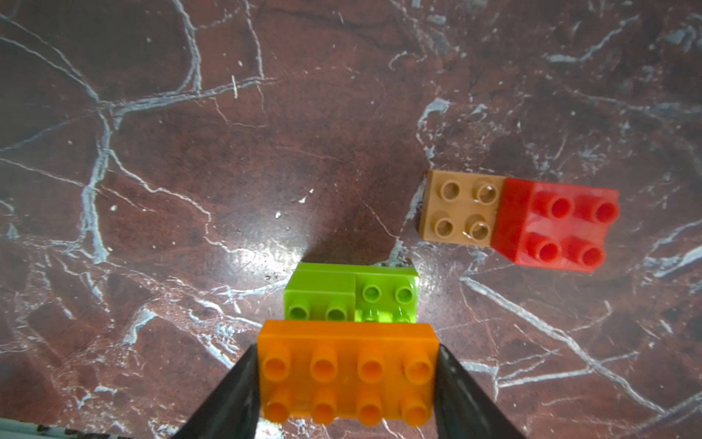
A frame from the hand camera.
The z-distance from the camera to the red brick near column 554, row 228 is 95 mm.
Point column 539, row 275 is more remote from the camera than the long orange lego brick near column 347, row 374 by 46 mm.
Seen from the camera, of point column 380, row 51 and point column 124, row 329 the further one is point column 124, row 329.
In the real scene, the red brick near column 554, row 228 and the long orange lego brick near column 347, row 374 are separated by 93 mm, point to point.
